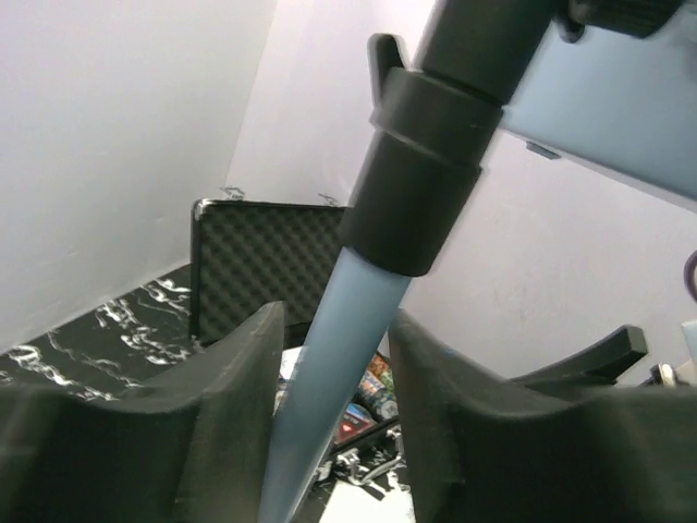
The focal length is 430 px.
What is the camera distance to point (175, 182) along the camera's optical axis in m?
0.69

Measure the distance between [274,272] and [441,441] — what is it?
0.61 m

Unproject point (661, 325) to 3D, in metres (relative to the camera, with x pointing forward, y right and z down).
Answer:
(0.637, 0.486, 0.091)

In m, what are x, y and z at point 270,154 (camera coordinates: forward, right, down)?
(0.783, -0.128, -0.204)

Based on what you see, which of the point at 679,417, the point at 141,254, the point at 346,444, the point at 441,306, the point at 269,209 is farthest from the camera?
the point at 441,306

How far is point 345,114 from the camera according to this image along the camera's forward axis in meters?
0.71

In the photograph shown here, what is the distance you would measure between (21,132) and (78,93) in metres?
0.08

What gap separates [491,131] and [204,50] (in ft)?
2.08

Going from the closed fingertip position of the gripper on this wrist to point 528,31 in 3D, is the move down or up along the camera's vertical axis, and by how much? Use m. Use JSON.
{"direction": "up", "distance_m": 0.068}

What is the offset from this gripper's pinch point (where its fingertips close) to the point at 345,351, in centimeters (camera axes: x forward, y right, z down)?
(-2.9, 0.3, 0.6)

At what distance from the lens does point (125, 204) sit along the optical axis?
0.61 m

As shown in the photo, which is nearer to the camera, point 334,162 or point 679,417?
point 679,417

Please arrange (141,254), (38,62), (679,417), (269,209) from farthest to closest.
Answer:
(141,254) > (269,209) > (38,62) > (679,417)

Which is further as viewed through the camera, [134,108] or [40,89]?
[134,108]

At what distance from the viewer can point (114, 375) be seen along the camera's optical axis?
542mm

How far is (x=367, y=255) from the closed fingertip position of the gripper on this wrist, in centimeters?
4.7

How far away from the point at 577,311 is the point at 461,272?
0.19 m

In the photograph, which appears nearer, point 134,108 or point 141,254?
point 134,108

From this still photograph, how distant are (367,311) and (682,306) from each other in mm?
707

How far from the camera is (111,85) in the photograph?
1.654 ft

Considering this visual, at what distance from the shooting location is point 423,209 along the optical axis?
10.2cm

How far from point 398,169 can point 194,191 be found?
717mm

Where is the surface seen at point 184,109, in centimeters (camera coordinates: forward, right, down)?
(63.7, -23.4, -23.4)

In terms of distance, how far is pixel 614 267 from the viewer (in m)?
0.63

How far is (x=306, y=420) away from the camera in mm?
127

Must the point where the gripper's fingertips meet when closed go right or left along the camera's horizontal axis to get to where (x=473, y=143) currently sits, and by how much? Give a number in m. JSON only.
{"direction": "right", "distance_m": 0.033}

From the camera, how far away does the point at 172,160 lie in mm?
666
